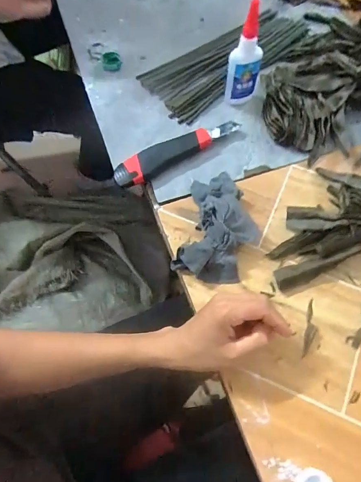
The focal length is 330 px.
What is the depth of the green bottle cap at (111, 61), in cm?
52.0
